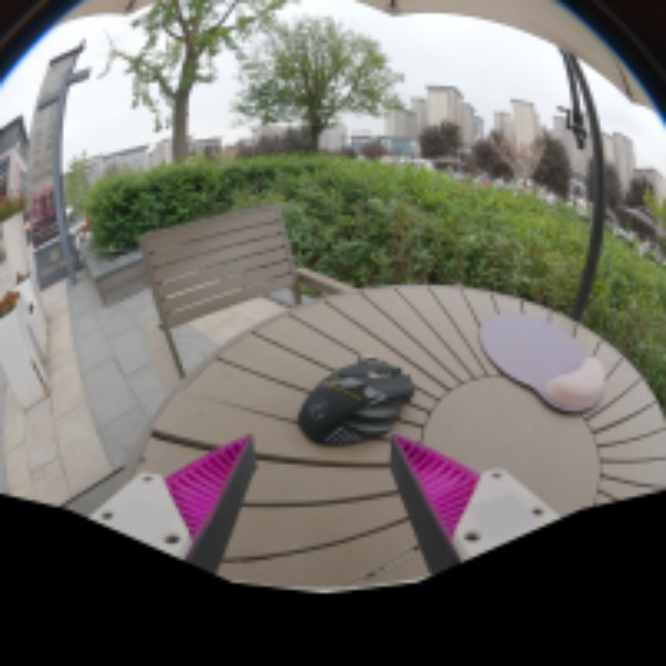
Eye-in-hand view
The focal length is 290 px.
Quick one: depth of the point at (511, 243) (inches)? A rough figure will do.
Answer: 53 in from the camera.
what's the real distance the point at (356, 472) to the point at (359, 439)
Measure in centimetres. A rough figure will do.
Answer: Roughly 3 cm in a straight line.
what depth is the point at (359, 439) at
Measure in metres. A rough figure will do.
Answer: The depth is 0.26 m.
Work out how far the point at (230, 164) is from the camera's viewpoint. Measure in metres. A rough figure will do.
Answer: Somewhere near 2.94 m.
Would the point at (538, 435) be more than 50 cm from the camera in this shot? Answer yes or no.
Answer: no
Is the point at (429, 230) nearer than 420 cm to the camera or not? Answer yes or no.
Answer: yes
